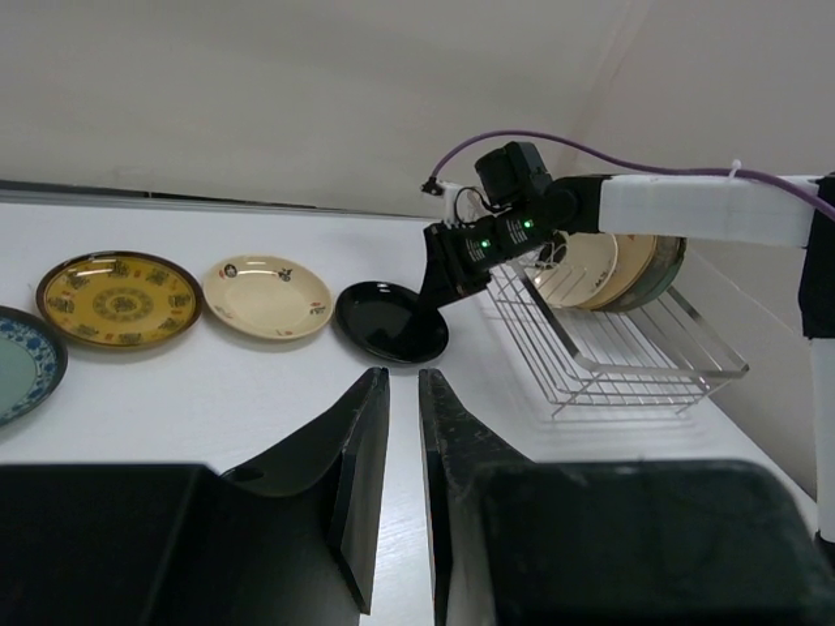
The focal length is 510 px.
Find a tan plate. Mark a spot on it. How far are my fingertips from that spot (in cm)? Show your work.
Where the fingertips would meet: at (401, 376), depth ≈ 14.9 cm
Tan plate: at (268, 296), depth ≈ 60.8 cm
Forward = object depth - fingertip depth = 60.8 - 14.9 = 45.9 cm
Right of the fingertips ≈ -17.7 cm
Down from the fingertips ≈ -4.5 cm
Total distance = √(forward² + right² + down²) = √(45.9² + (-17.7)² + (-4.5)²) = 49.4 cm
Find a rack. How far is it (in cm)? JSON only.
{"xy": [583, 359], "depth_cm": 59.3}
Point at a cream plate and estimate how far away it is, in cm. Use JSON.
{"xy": [581, 273], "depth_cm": 82.2}
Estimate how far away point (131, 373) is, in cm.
46.3
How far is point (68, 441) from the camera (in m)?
0.397
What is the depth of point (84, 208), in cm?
61.3
